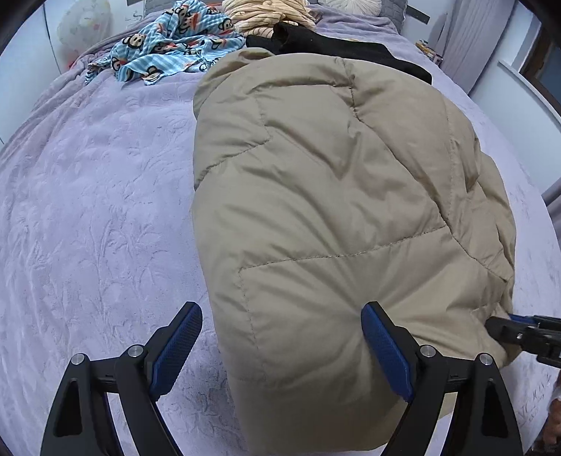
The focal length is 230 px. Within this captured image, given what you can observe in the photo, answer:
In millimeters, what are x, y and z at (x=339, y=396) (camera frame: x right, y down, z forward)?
(33, 93, 97)

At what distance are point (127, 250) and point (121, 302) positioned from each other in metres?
0.06

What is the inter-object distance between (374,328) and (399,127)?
12.7cm

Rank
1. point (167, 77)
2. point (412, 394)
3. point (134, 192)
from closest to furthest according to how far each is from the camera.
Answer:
point (412, 394)
point (134, 192)
point (167, 77)

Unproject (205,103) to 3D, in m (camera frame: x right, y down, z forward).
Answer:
(-0.066, -0.113, 0.175)

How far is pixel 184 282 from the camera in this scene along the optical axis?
194 mm

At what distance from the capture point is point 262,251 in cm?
12.0

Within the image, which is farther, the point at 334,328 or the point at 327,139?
the point at 327,139

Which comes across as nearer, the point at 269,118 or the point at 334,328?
the point at 334,328

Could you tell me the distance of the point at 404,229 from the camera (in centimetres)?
12.3

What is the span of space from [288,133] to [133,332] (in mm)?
212

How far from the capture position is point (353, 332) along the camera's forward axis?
10.7cm

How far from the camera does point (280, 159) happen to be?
5.12 inches

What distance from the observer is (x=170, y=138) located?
0.910 ft

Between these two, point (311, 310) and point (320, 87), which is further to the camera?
point (320, 87)

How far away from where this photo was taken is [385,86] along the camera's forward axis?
0.13 meters

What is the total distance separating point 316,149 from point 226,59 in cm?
15.2

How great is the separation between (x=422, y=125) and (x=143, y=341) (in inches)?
11.34

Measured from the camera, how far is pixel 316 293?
0.370ft

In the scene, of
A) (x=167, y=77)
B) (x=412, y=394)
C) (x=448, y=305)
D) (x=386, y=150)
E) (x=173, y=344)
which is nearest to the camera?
(x=412, y=394)

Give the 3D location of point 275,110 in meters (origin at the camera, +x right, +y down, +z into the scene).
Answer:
(-0.003, -0.081, 0.141)

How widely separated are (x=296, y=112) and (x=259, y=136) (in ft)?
0.10

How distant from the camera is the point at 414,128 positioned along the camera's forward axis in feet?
0.41
